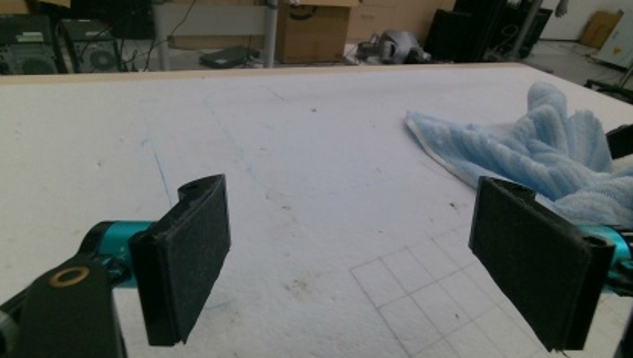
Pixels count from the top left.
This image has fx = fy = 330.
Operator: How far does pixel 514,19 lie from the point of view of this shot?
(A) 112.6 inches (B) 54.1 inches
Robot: (A) 112.6 inches
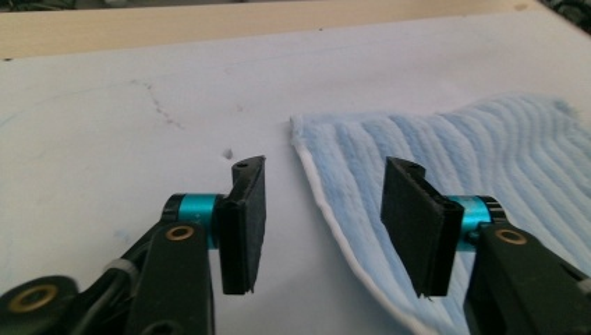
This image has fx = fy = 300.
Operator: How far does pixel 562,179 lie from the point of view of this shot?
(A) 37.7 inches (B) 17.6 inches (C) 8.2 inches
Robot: (C) 8.2 inches
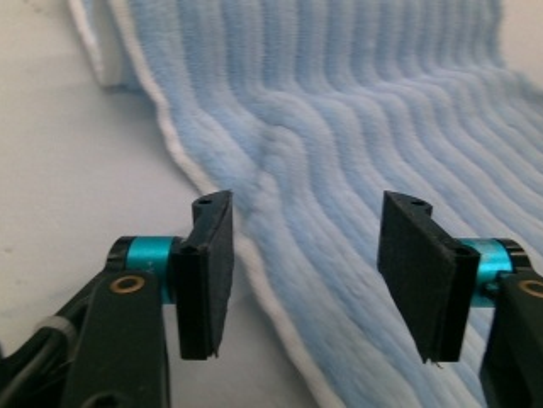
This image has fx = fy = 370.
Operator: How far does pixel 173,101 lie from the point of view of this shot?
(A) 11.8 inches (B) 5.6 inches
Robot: (B) 5.6 inches
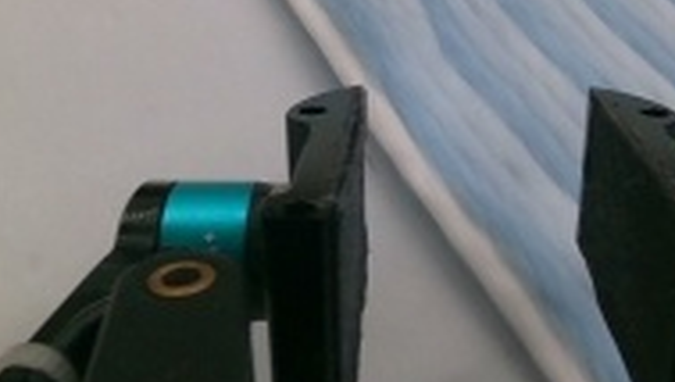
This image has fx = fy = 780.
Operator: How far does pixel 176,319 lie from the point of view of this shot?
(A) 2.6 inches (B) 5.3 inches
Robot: (A) 2.6 inches
